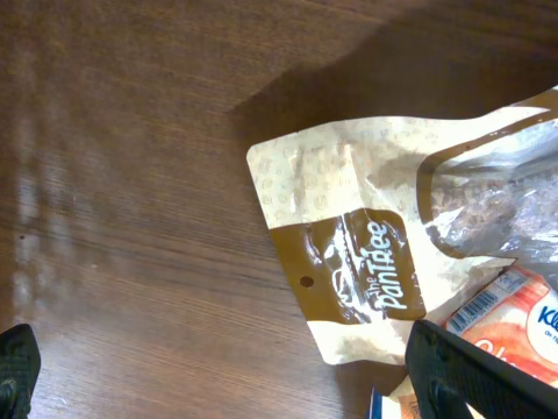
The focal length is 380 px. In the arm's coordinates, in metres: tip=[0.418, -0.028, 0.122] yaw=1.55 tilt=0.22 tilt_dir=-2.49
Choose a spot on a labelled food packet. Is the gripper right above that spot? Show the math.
Labelled food packet: pixel (408, 201)
Going straight down, the gripper lands at: (255, 206)
Offset right in the image ≈ 0.073 m
Offset up in the image ≈ 0.016 m
Image right, in the arm's axes = (cos(yaw), sin(yaw)) = (cos(1.55), sin(1.55)) = (0.021, 1.000)
Image up, in the arm's axes = (-sin(yaw), cos(yaw)) = (-1.000, 0.021)
Move = offset right × image right + offset up × image up = 0.073 × (0.021, 1.000) + 0.016 × (-1.000, 0.021) = (-0.014, 0.073) m
New position = tip + move = (0.418, -0.028) + (-0.014, 0.073) = (0.404, 0.045) m
Distance to move = √((-0.014)² + 0.073²) = 0.074 m
Lined up (within 0.02 m)? 0.074 ≥ 0.02, so no
